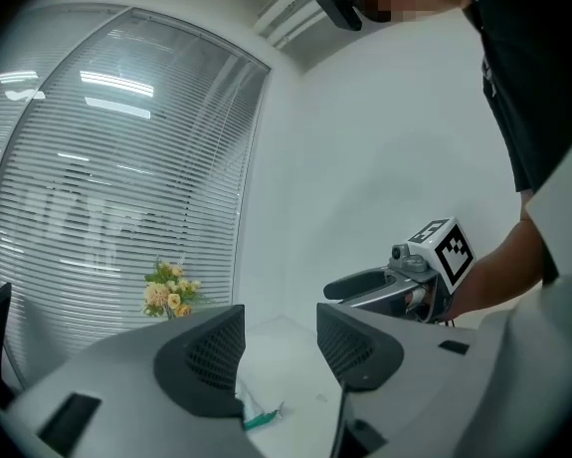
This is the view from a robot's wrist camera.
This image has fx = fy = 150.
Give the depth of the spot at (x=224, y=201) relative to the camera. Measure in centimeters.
64.4 centimeters

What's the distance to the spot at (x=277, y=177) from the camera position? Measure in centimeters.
83.1 centimeters

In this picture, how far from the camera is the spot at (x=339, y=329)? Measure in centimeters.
7.1 centimeters

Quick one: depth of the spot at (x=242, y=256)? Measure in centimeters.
67.3 centimeters

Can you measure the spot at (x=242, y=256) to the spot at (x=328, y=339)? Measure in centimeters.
63.8 centimeters

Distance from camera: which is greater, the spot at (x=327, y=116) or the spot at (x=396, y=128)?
The spot at (x=327, y=116)

